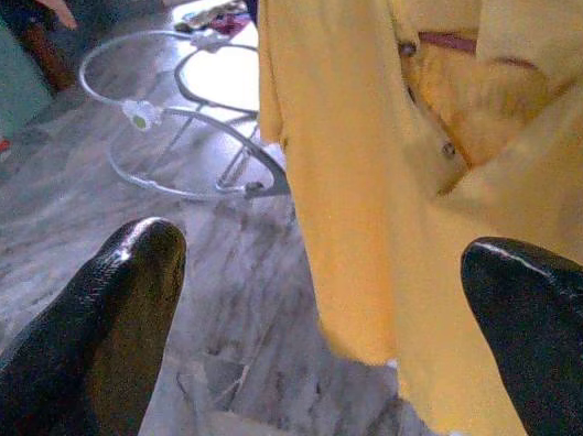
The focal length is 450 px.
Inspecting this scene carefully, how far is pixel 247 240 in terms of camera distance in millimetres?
1079

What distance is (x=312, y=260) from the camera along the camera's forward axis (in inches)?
20.99

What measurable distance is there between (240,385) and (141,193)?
2.254 ft

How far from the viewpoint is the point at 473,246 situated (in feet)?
0.333

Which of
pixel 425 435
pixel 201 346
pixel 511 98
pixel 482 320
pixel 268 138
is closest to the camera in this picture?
pixel 482 320

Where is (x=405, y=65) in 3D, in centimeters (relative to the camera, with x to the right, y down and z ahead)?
(7.2, -9.8, 28.5)

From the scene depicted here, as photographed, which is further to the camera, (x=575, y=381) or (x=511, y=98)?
(x=511, y=98)

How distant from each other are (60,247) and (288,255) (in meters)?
0.655

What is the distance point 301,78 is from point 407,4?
0.383ft

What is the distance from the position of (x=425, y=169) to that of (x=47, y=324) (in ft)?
0.934

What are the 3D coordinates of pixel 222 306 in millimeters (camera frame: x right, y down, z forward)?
(-151, 193, 971)

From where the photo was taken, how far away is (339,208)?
0.444 metres

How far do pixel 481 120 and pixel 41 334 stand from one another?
0.272 m

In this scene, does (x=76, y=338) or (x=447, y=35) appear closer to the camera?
(x=76, y=338)

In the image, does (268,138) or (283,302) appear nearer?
(268,138)

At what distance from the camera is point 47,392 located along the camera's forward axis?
0.055 m

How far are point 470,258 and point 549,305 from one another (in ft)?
0.099

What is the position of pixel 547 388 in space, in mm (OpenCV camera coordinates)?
(42, 28, 72)

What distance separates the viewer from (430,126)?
0.974 ft

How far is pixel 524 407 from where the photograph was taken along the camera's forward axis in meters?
0.079

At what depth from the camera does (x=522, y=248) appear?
0.086m

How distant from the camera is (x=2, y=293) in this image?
114.7 centimetres

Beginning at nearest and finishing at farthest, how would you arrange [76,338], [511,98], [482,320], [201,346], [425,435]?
1. [76,338]
2. [482,320]
3. [511,98]
4. [425,435]
5. [201,346]
